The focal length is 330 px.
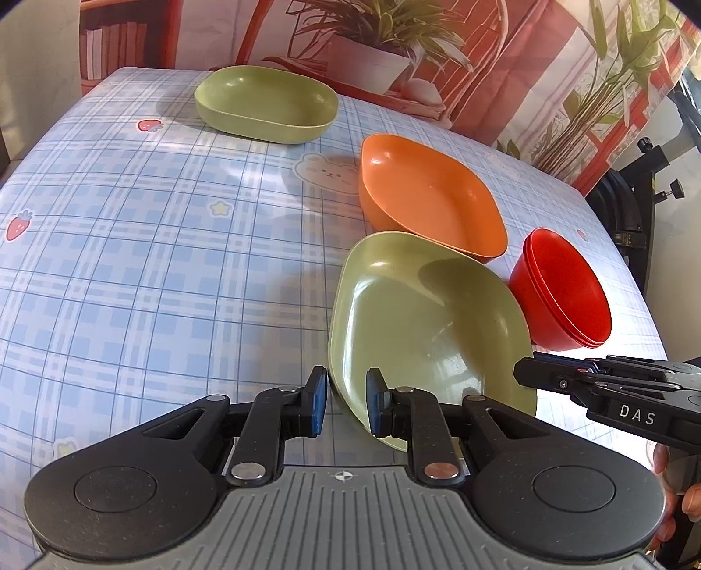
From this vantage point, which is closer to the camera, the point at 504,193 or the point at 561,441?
the point at 561,441

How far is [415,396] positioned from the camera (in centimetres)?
10.1

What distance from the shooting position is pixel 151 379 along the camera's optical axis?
15.1 centimetres

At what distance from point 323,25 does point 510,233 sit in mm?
429

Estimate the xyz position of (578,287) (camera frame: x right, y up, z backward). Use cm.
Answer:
(23.9, 0.9, -27.1)

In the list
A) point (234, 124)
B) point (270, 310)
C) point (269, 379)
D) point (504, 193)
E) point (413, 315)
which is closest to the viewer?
point (269, 379)

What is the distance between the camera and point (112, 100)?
264 millimetres

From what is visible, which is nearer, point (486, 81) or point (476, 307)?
point (476, 307)

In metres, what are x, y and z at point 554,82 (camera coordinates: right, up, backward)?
(0.440, 0.446, -0.467)

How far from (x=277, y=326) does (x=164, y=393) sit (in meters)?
0.079

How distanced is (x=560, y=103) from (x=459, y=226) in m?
0.547

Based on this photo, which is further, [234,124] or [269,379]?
[234,124]

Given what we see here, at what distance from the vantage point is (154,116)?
10.46 inches

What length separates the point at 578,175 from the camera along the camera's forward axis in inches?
26.44

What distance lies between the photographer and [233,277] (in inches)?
7.93

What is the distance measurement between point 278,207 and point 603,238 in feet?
2.034

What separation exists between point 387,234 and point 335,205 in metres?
0.074

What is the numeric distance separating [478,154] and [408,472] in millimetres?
512

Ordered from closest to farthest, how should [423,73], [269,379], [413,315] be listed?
[269,379], [413,315], [423,73]

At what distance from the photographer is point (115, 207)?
196 mm

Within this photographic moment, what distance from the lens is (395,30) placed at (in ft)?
1.325

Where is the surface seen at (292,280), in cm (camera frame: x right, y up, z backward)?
(-3.4, 1.0, -21.6)

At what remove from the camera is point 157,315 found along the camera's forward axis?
171 mm
